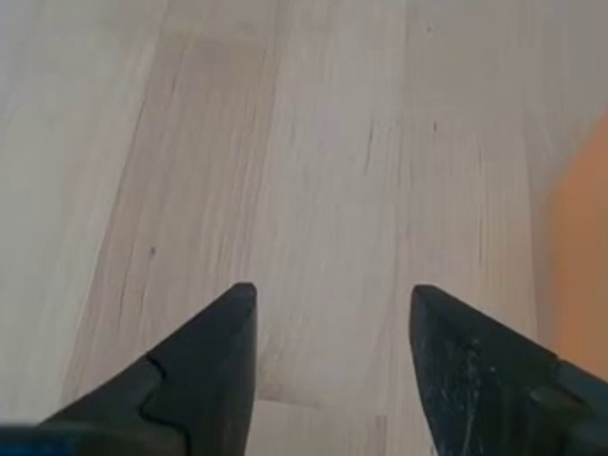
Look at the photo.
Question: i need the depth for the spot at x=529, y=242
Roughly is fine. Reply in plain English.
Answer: Looks like 20 cm.

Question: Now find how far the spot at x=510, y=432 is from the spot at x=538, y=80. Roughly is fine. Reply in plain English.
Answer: Straight line: 19 cm.

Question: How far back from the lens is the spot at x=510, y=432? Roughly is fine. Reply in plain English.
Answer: 7 cm.

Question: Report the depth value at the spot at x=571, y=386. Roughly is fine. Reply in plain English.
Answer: About 7 cm.

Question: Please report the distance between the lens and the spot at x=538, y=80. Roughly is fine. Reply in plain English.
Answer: The spot at x=538, y=80 sits about 23 cm away.

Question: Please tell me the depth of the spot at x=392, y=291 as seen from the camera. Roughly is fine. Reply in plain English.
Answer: It's roughly 18 cm from the lens.

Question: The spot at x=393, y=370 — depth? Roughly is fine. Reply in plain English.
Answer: 17 cm, roughly.

